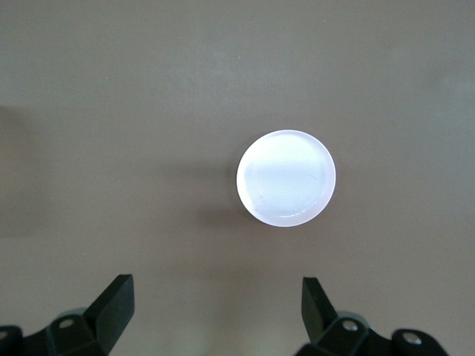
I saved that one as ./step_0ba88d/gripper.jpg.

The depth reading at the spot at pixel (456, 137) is 54 centimeters.
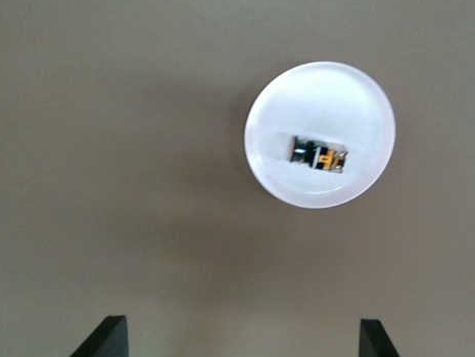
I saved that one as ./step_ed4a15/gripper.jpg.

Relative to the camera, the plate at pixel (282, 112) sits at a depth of 48 centimeters.
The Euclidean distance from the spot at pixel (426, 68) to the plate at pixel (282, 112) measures 18 centimeters.
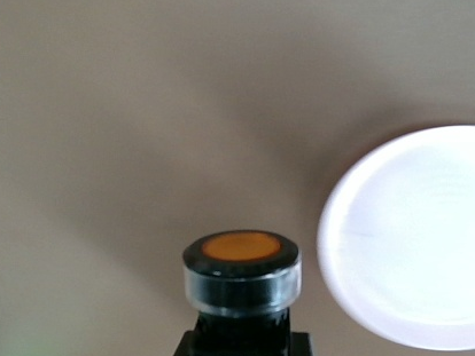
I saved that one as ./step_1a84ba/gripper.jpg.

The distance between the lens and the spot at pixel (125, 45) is 34 centimeters.
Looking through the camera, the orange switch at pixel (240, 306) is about 12 centimeters away.
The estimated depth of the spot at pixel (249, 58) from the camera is 32 centimeters.
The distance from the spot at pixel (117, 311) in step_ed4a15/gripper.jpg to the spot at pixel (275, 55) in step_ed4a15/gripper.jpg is 43 centimeters.
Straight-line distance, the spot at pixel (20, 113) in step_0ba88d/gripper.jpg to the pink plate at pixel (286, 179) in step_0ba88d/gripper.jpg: 51 centimeters.
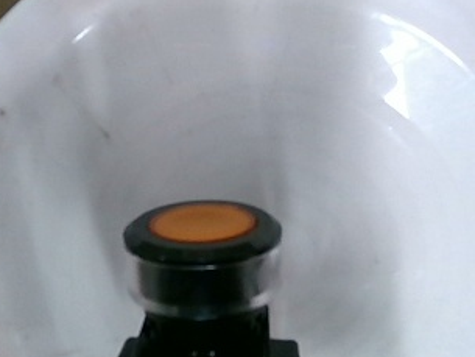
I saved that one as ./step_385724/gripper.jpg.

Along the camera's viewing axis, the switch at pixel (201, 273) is 12 centimeters out.
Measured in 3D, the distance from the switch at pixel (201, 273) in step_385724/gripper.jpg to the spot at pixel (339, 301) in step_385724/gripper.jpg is 6 centimeters.
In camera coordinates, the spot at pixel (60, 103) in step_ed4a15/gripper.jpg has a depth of 50 centimeters.
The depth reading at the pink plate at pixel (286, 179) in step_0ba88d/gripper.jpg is 55 centimeters.
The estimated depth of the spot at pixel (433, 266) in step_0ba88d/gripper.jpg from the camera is 59 centimeters.
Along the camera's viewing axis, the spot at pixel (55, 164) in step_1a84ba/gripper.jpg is 39 centimeters out.
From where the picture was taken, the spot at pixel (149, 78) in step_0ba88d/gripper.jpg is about 52 centimeters away.
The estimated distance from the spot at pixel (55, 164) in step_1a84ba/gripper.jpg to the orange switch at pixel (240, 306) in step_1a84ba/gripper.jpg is 31 centimeters.
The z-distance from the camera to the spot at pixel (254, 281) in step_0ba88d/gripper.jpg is 59 centimeters.
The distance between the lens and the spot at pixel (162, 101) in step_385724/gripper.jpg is 16 centimeters.
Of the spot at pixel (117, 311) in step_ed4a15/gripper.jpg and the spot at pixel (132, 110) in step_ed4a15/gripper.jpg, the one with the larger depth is the spot at pixel (117, 311) in step_ed4a15/gripper.jpg.
